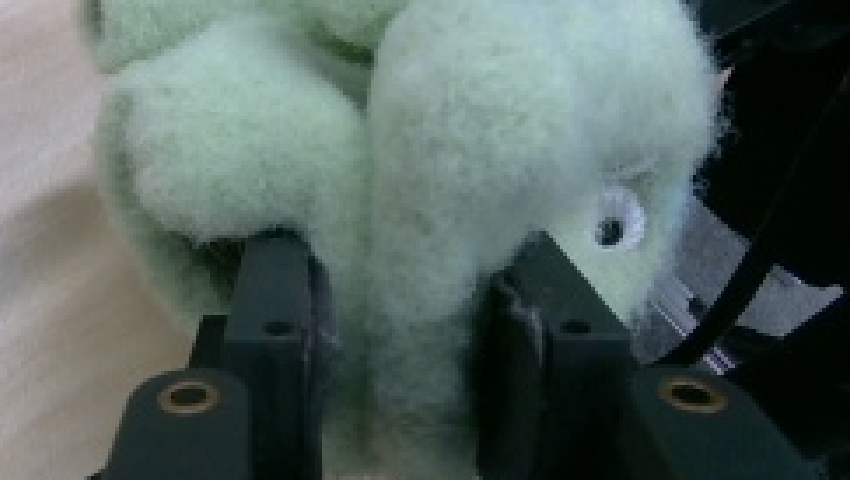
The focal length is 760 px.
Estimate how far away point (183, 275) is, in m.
0.099
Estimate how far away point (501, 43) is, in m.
0.078
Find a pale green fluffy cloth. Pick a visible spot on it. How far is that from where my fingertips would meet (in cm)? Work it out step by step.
Where the fingertips would meet: pixel (401, 264), depth ≈ 11.2 cm
Pale green fluffy cloth: pixel (487, 110), depth ≈ 7.6 cm
Ahead = object depth - fingertip depth = 7.6 - 11.2 = -3.6 cm
Right of the fingertips ≈ 0.5 cm
Down from the fingertips ≈ -1.8 cm
Distance = sqrt(ahead^2 + right^2 + down^2) = sqrt((-3.6)^2 + 0.5^2 + (-1.8)^2) = 4.1 cm
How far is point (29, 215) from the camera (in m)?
0.135
